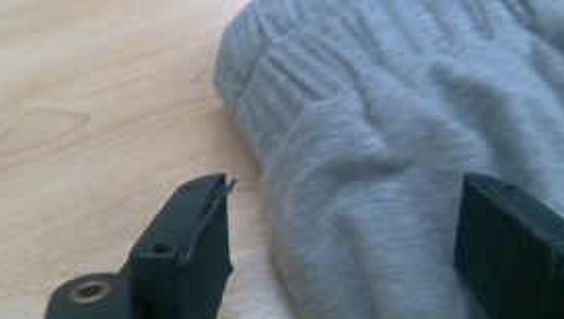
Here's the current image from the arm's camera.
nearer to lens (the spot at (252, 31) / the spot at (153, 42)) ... spot at (252, 31)
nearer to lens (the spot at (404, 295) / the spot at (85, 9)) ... spot at (404, 295)
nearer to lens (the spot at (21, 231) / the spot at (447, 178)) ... spot at (447, 178)
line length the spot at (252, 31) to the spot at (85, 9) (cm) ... 9.5
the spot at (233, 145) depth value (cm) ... 15.4
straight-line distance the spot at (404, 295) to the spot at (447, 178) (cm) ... 2.8
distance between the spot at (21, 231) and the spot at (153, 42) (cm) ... 8.4
